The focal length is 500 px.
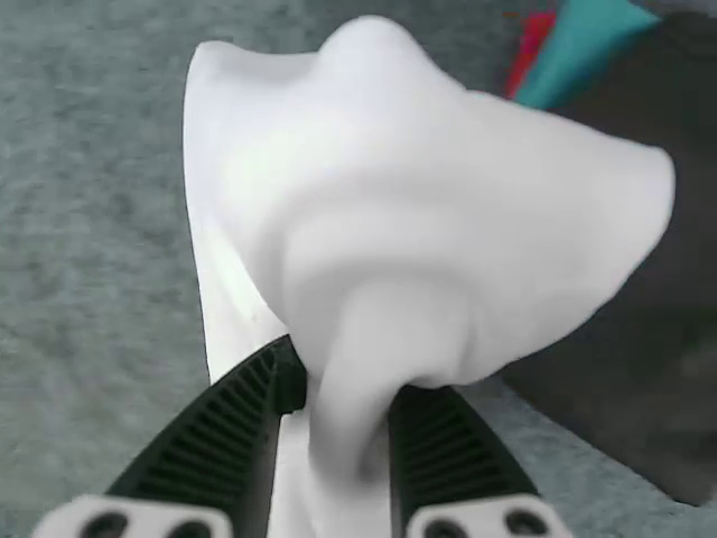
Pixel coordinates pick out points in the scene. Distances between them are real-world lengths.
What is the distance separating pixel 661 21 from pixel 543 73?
2.16 inches

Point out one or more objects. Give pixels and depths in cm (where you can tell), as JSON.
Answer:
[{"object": "red strip", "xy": [533, 52], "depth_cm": 24.4}, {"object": "white shirt", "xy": [448, 202]}, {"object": "dark cloth", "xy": [660, 335], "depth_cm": 20.7}, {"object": "teal strip", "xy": [582, 40], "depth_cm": 22.9}]

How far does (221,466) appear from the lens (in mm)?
86

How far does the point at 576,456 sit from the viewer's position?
0.920 feet

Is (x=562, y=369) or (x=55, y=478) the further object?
(x=55, y=478)

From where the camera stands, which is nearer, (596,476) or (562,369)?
(562,369)

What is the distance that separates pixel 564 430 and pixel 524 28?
0.214 m

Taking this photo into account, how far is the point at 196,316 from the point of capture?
0.892 feet

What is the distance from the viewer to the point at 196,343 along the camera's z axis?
27.3 cm

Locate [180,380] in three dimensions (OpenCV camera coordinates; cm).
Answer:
(-10.3, 6.0, 27.5)

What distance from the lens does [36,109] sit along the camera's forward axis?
0.858ft

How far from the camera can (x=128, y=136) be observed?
263 millimetres

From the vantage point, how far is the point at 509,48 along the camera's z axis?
0.258 m

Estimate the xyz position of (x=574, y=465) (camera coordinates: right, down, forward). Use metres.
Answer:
(0.113, 0.109, 0.281)

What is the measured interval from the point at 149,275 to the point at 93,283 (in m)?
0.030

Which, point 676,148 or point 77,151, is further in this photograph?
point 77,151

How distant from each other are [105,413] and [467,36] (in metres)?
0.277

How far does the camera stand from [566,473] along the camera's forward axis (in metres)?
0.281
